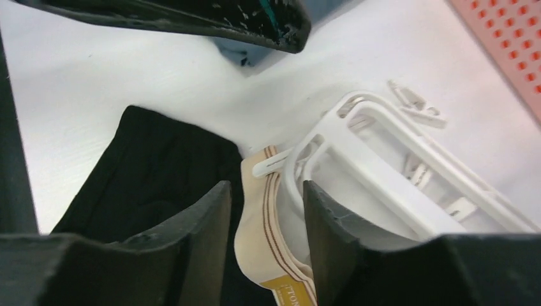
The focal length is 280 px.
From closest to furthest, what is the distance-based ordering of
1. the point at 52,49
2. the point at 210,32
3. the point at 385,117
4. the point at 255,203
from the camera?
the point at 210,32
the point at 255,203
the point at 385,117
the point at 52,49

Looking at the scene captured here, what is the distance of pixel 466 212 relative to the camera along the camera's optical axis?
0.779ft

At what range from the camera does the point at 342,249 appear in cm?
7.4

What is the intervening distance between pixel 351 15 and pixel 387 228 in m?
0.25

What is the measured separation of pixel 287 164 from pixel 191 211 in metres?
0.09

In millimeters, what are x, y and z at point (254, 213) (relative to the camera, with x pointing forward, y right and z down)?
(200, -10, 43)

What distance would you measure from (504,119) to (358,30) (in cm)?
18.5

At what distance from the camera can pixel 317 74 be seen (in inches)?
11.75

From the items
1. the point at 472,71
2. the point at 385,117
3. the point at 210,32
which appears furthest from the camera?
the point at 472,71

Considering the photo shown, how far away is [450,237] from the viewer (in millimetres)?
36

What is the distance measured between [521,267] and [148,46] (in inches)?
13.23

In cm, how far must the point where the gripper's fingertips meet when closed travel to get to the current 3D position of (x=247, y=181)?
8.0

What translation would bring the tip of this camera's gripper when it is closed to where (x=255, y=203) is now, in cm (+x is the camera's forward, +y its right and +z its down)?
(5.6, -0.9, 2.0)

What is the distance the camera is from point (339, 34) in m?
0.32

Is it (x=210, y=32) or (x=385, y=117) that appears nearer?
(x=210, y=32)

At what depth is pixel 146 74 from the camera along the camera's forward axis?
0.937 ft

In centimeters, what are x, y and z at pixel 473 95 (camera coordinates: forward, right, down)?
(30.2, 22.6, -6.5)

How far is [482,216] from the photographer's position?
0.26 meters

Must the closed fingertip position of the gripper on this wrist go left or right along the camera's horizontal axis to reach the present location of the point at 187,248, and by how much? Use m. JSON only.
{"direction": "left", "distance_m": 0.021}

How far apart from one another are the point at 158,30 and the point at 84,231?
20.4 centimetres

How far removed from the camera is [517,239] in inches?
1.33

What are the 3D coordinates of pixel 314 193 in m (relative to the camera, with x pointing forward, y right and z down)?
(0.121, 0.020, 0.017)

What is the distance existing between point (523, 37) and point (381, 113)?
7.52 inches

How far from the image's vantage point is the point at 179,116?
271 mm

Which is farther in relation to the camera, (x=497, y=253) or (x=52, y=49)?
(x=52, y=49)

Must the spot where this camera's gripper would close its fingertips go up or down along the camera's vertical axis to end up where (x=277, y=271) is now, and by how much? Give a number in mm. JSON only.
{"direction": "down", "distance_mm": 65}

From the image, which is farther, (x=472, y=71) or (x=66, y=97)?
(x=472, y=71)
